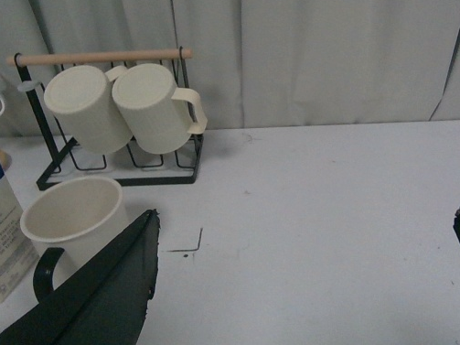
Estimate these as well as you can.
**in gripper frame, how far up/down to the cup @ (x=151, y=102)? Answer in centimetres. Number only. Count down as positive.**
11.2

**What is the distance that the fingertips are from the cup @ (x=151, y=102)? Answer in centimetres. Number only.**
34.8

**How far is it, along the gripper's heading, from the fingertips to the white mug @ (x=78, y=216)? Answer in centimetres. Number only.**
22.5

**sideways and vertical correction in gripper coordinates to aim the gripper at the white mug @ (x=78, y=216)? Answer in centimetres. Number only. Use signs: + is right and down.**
(-21.5, 21.7)

